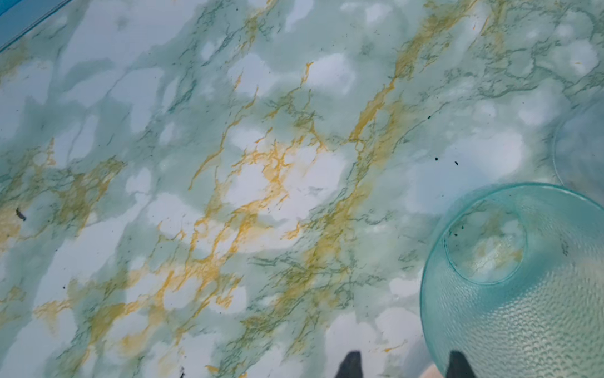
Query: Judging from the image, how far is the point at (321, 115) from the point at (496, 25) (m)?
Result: I'd say 0.128 metres.
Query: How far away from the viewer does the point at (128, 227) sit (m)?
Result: I'd estimate 0.302 metres.
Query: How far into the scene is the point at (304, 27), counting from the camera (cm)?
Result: It's about 25.5 centimetres away.
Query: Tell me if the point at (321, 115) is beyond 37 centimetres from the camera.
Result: no
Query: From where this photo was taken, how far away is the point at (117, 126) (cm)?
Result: Depth: 30.2 centimetres.
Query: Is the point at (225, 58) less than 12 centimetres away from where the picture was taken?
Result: no
